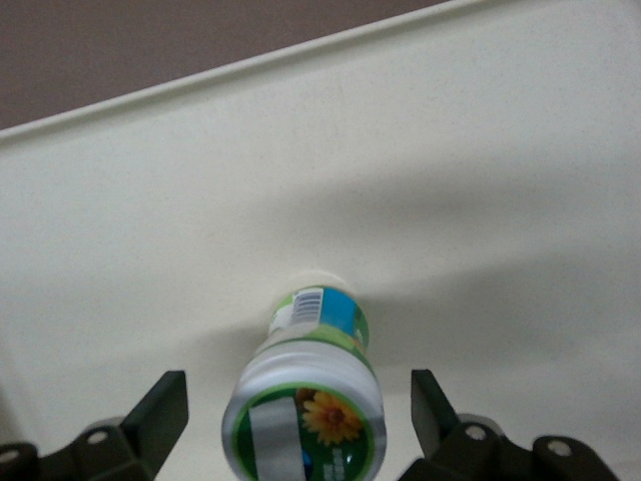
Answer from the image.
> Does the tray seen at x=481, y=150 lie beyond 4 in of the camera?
Yep.
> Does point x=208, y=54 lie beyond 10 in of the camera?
Nope.
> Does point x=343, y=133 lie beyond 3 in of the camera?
Yep.
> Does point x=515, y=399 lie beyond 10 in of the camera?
Nope.
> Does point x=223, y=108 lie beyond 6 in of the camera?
Yep.
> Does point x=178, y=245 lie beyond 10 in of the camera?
Nope.
